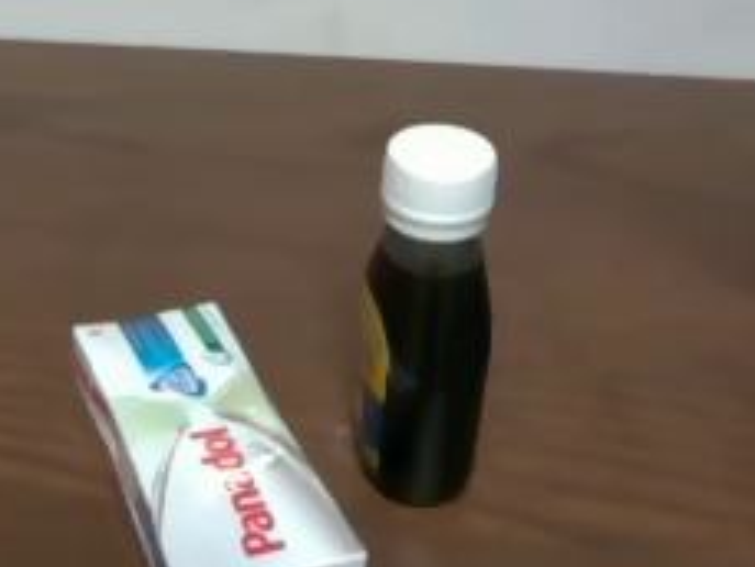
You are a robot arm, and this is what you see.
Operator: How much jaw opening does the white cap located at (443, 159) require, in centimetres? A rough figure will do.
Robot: The white cap located at (443, 159): about 3 cm.
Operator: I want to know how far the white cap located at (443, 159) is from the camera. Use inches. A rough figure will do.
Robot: 11 in or so.
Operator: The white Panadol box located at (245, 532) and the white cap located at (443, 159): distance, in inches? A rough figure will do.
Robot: roughly 4 in
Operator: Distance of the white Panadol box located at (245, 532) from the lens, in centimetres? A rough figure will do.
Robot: Somewhere near 28 cm.
